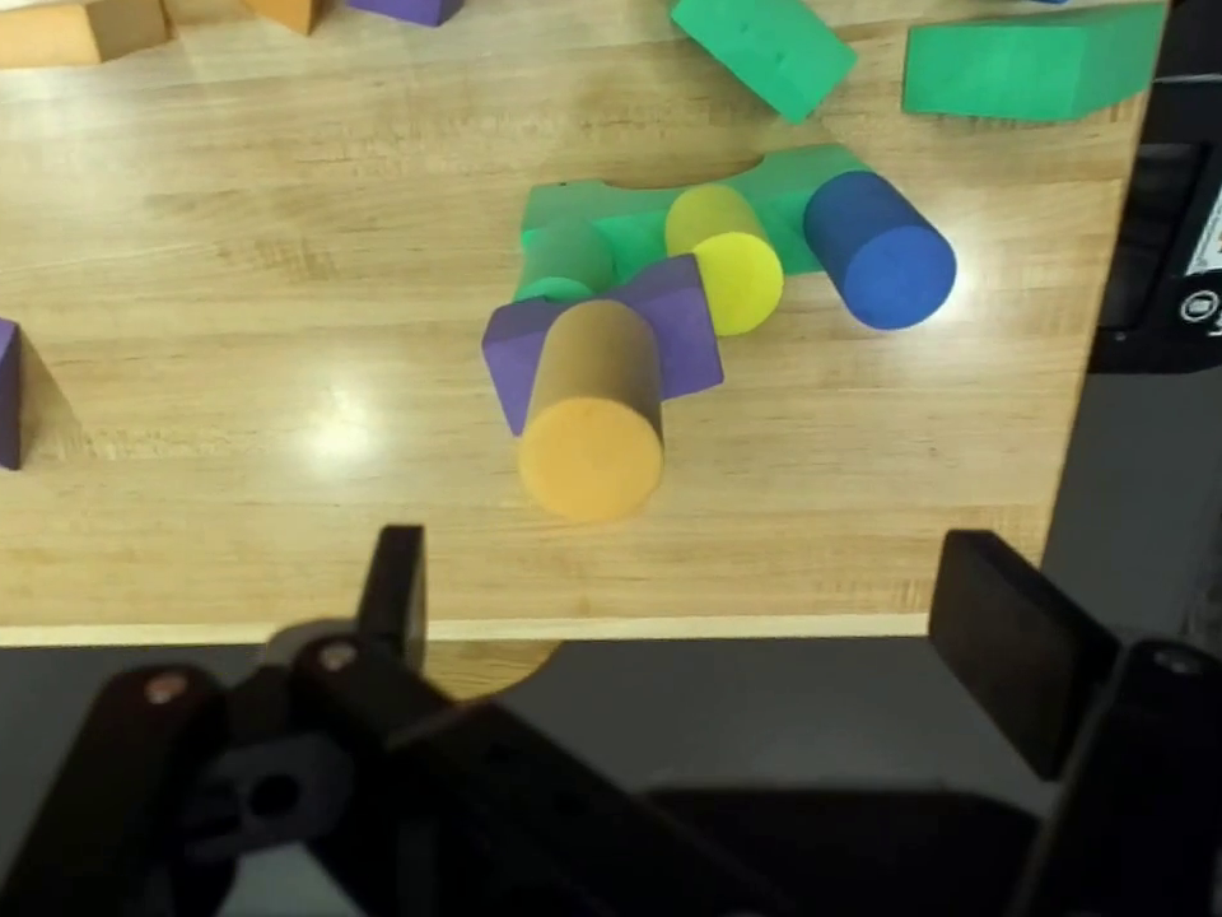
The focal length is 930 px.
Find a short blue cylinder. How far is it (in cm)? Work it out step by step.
Position in the image: (886, 256)
Edges: (838, 289), (916, 210)
Size in the image = √((916 - 838)² + (289 - 210)²) = 111 px
Physical size ≈ 3.7 cm
Depth = focal length × physical size / size in the image = 930 × 3.7 / 111 = 31.0 cm
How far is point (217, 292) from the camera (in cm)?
50.8
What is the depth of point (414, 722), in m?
0.096
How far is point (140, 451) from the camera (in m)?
0.565
